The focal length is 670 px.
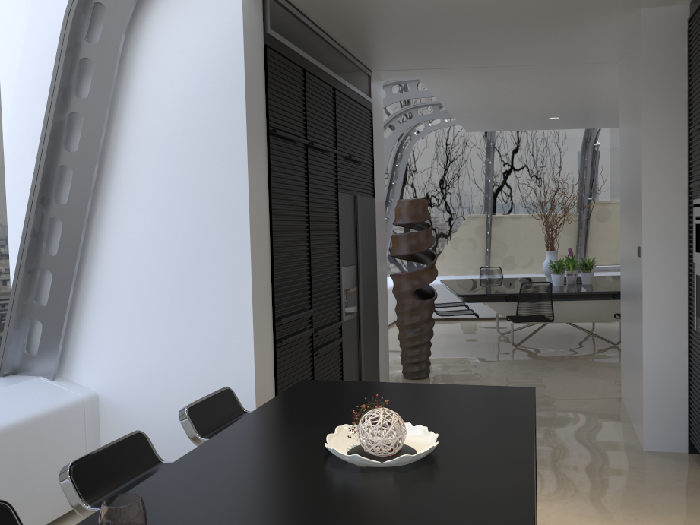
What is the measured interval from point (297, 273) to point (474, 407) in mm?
1944

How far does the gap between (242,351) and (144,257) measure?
0.76 m

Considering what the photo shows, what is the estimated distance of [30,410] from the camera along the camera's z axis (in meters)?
3.42

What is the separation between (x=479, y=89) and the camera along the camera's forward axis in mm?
6717

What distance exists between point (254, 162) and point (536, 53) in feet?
9.58

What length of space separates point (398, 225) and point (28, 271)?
3.95 metres

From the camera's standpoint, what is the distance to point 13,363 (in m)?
3.91

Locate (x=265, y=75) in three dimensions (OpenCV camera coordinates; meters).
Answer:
(-0.46, -1.03, 3.73)

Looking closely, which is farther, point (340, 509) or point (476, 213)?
point (476, 213)

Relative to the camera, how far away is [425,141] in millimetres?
10823

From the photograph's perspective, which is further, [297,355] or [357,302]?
[357,302]

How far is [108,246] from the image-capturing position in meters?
3.79

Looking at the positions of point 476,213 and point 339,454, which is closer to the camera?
point 339,454

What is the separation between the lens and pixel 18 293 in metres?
3.80

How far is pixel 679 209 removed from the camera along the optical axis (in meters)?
4.33

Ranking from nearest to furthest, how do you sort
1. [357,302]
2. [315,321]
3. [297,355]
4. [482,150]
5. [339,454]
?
[339,454], [297,355], [315,321], [357,302], [482,150]

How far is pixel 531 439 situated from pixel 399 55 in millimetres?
3980

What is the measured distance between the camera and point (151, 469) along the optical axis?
2217mm

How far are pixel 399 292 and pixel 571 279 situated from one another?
3194mm

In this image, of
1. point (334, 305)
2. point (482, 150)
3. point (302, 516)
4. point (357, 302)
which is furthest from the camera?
point (482, 150)

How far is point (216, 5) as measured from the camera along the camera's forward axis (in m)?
3.52

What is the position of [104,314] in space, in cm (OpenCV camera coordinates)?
(-138, 29, 382)

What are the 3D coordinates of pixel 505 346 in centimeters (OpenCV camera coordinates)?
(199, 107, 861)
